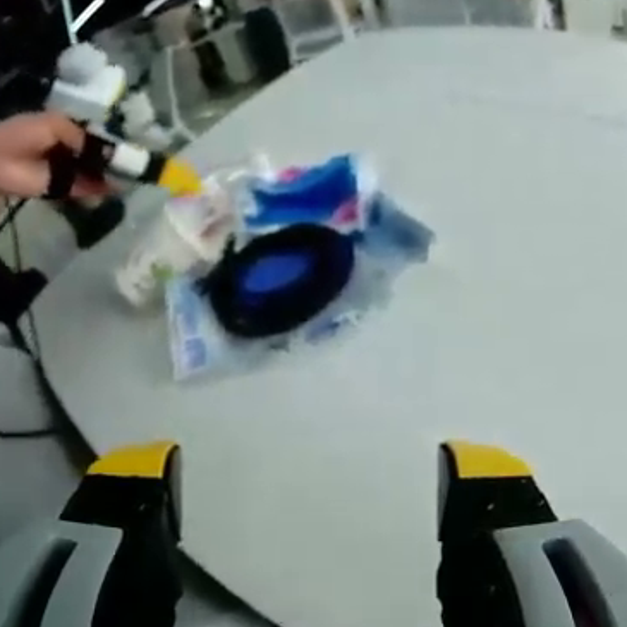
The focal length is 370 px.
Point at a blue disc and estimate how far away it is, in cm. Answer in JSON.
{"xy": [273, 272], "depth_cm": 28.9}
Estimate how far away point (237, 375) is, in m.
0.250
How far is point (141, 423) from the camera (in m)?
0.247
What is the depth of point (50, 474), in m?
0.244
